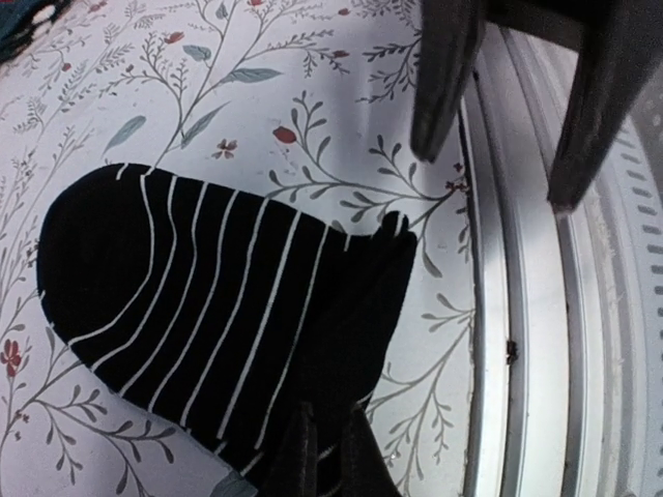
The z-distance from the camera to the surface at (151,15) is 18.3cm.
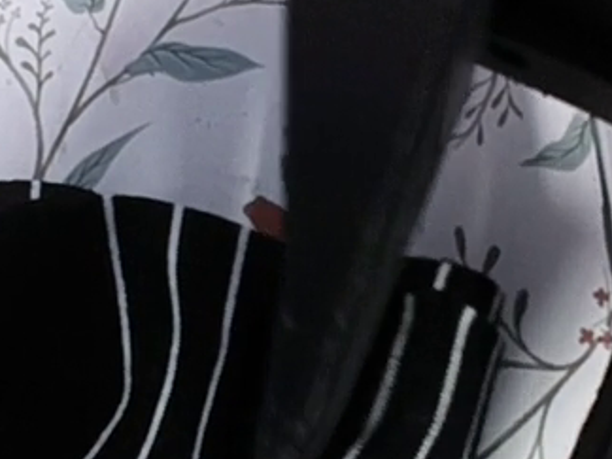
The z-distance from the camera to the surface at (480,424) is 11.0cm.
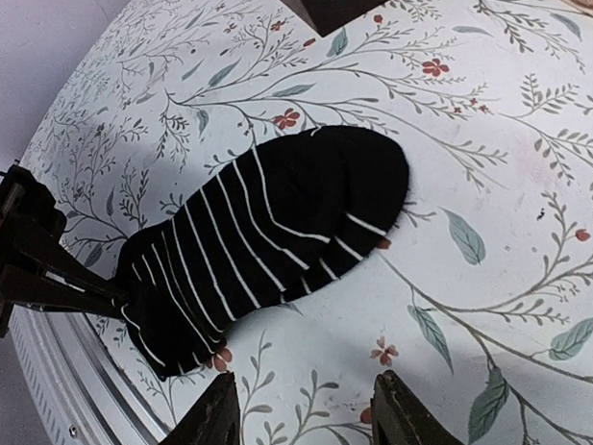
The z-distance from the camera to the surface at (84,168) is 29.0cm.
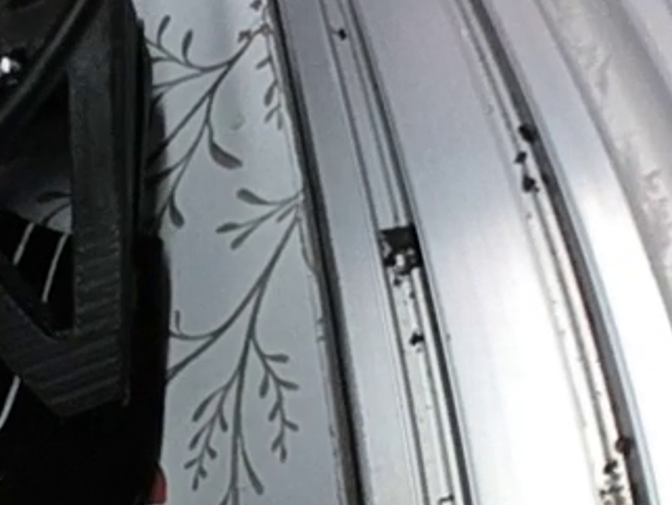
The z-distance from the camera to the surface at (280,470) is 12.6cm.
